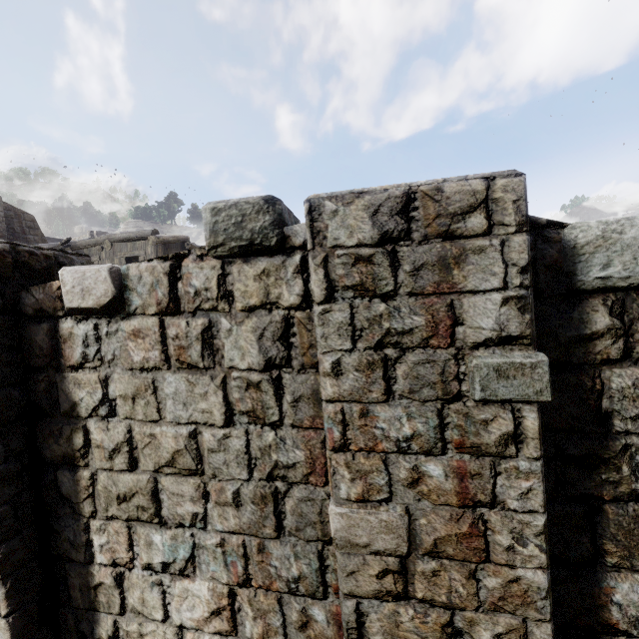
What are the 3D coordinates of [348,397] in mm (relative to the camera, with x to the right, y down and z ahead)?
(190, 507, 2066)

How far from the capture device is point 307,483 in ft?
8.47

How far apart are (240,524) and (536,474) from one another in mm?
2286

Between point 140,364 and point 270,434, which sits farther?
point 140,364

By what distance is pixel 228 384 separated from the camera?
8.75 feet

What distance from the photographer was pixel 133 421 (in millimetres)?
2871

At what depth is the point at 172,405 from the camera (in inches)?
110

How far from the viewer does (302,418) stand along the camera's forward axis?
2.56 meters

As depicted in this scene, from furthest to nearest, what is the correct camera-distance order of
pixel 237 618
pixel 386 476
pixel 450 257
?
pixel 237 618, pixel 386 476, pixel 450 257

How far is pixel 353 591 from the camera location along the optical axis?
214cm

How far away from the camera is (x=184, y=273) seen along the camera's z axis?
2.68 meters

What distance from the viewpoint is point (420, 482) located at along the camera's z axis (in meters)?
2.01

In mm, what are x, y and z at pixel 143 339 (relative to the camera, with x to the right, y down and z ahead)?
(-1544, 179, 2799)

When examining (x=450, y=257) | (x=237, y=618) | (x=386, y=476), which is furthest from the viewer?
(x=237, y=618)

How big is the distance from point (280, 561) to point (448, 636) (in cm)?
132

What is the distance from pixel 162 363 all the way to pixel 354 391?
175 centimetres

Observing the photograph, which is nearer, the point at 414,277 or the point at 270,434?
the point at 414,277

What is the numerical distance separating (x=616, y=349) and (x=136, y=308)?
364 cm

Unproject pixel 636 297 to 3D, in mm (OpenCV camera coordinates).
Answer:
(2058, -146, 2074)

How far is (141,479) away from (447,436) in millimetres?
2677

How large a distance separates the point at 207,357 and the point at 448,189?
2.18 m

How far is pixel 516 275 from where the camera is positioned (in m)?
1.84

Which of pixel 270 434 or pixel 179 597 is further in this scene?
pixel 179 597
